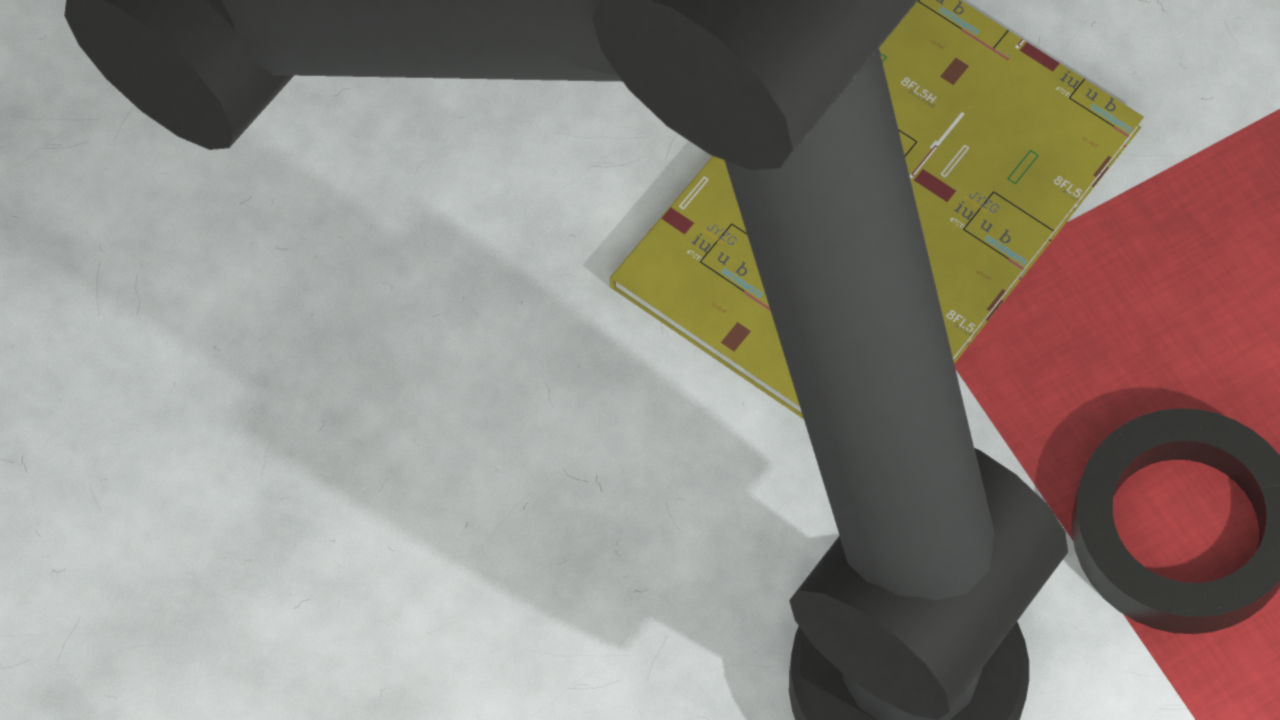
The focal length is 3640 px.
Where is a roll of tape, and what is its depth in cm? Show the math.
Pixel: (1139, 582)
Edge pixels: (1176, 408), (1176, 632)
Span in the image = 632 - 408 = 224 px
True span: about 11.4 cm
Depth = focal length * true span / span in the image = 3640 * 11.4 / 224 = 185.2 cm
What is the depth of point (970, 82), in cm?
191.0
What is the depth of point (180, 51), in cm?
142.1
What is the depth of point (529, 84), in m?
1.922
